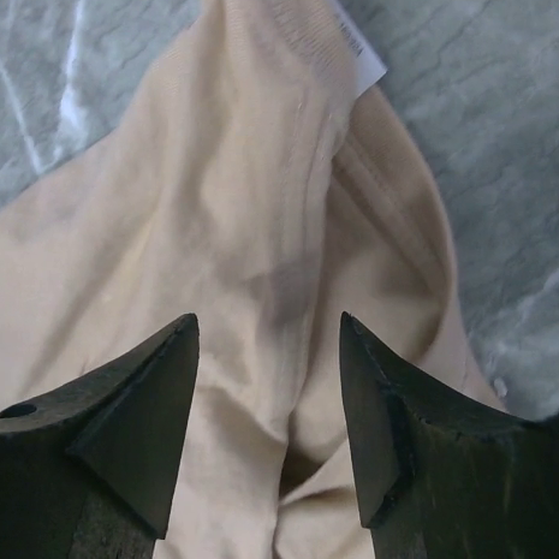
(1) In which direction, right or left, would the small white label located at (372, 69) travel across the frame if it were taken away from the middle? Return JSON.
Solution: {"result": "right"}
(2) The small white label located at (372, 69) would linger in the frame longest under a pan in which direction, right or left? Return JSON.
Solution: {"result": "right"}
